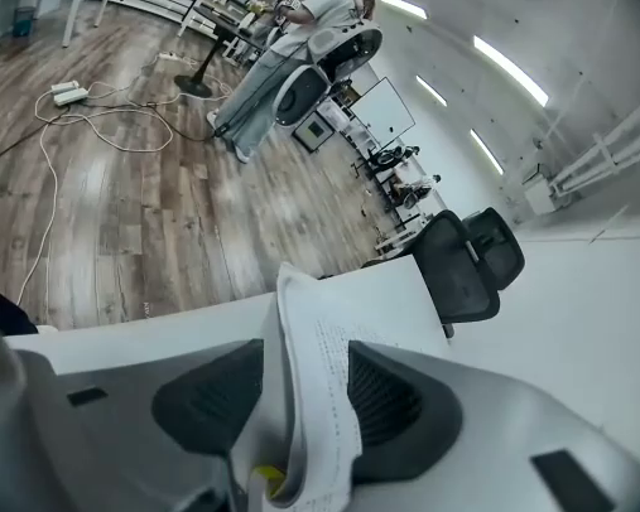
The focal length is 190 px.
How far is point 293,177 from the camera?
196.9 centimetres

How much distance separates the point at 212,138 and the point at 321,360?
1.74 m

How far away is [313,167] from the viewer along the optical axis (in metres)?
2.53

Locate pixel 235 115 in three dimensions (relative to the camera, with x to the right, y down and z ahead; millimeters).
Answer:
(-637, -1087, 1167)

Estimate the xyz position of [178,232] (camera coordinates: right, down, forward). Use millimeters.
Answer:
(-708, -112, 806)

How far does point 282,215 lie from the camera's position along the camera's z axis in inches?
60.14

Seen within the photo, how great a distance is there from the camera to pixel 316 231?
1.82m

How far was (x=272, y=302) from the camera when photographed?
150 mm

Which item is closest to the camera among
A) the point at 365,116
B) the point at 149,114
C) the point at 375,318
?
the point at 375,318

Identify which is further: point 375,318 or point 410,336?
point 410,336

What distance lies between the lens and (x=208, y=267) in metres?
0.87

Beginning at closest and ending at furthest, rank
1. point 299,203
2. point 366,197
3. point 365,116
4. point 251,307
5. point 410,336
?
1. point 251,307
2. point 410,336
3. point 299,203
4. point 365,116
5. point 366,197

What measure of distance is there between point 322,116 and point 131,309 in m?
2.89

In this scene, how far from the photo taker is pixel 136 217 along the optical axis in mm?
655

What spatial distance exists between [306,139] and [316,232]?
5.542 feet

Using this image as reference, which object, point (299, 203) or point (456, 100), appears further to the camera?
point (456, 100)

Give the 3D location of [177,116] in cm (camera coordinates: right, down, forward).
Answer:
(-108.9, -108.1, 102.5)

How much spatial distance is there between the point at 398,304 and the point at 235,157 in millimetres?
1615

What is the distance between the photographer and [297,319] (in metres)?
0.16

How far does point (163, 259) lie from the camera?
2.307 ft

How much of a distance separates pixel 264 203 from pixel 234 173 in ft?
1.10

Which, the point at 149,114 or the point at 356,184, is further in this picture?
the point at 356,184

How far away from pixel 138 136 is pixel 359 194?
11.507 ft
